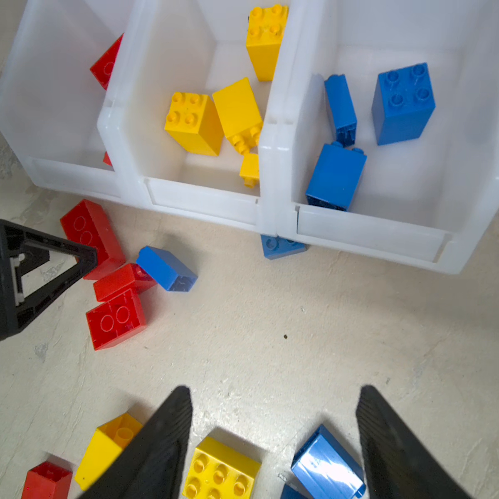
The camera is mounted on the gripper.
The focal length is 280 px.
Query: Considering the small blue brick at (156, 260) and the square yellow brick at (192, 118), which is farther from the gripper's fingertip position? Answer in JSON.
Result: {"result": "square yellow brick"}
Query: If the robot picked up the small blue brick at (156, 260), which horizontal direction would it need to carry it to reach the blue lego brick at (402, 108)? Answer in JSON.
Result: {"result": "right"}
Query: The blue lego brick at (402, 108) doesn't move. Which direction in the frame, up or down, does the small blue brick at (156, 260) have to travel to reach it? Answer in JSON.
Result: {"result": "up"}
